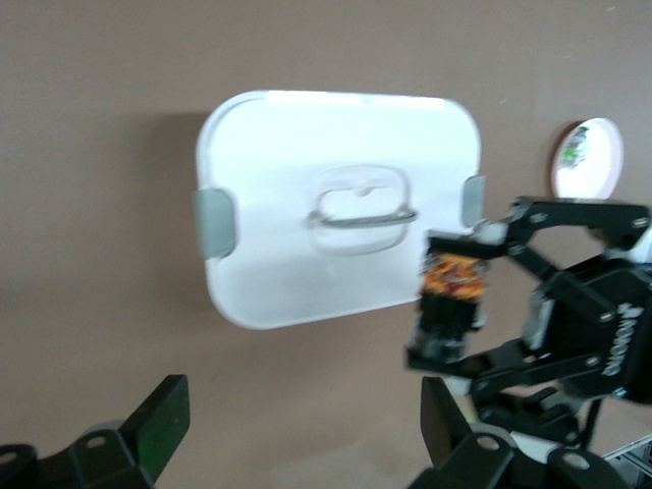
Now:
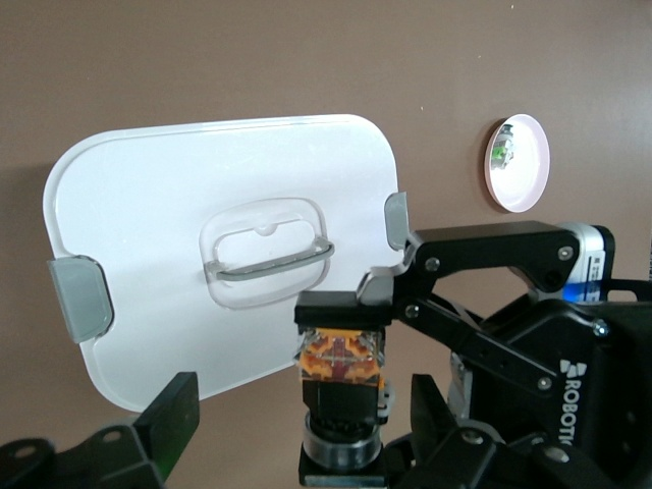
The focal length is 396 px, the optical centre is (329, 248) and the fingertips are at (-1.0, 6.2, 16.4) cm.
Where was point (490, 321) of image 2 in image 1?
[569, 270]
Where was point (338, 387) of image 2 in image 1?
[446, 301]
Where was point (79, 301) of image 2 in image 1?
[216, 225]
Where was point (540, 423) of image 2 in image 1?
[596, 348]
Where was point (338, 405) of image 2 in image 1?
[444, 314]
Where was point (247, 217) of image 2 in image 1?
[349, 178]
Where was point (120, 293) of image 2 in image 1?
[244, 225]
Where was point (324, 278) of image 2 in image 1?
[402, 240]
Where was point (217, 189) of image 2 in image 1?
[329, 151]
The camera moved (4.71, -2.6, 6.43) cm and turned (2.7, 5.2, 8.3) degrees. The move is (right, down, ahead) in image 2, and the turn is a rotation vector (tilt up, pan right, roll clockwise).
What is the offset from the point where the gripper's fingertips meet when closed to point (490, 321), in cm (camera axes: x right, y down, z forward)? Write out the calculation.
Match in image 1: (569, 270)
Lens distortion: small
Corrected for the turn = (569, 270) rotated by (-2.7, -5.2, -8.3) degrees = (525, 256)
Disparity in y = 256 - 321 = -65 px
Pixels from centre = 256 - 248 = 8 px
Depth = (focal length × move down - pixels from centre × move ahead) / disparity = (396 × (-2.6) - 8 × 6.43) / (-65) = (-1029.6 - 51.44) / (-65) = -1081.04 / (-65) = 16.6 cm
Right of the camera = (x - centre x) × depth / focal length = (490 - 329) × 16.6 / 396 = 6.7 cm
Down from the camera = (y - centre y) × depth / focal length = (321 - 248) × 16.6 / 396 = 3.1 cm
Offset = (right, down, depth) - fingertips = (6.7, 3.1, 16.6) - (-1.0, 6.2, 16.4) = (7.7, -3.1, 0.2) cm
Is that point where the fingertips would close? no
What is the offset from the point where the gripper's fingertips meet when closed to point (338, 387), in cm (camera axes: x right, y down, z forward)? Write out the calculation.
Match in image 1: (446, 301)
Lens distortion: small
Corrected for the turn = (446, 301) rotated by (-2.7, -5.2, -8.3) degrees = (416, 304)
Disparity in y = 304 - 387 = -83 px
Pixels from centre = 304 - 248 = 56 px
Depth = (focal length × move down - pixels from centre × move ahead) / disparity = (396 × (-2.6) - 56 × 6.43) / (-83) = (-1029.6 - 360.08) / (-83) = -1389.68 / (-83) = 16.7 cm
Right of the camera = (x - centre x) × depth / focal length = (338 - 329) × 16.7 / 396 = 0.4 cm
Down from the camera = (y - centre y) × depth / focal length = (387 - 248) × 16.7 / 396 = 5.9 cm
Offset = (right, down, depth) - fingertips = (0.4, 5.9, 16.7) - (-1.0, 6.2, 16.4) = (1.4, -0.3, 0.3) cm
Is that point where the fingertips would close? yes
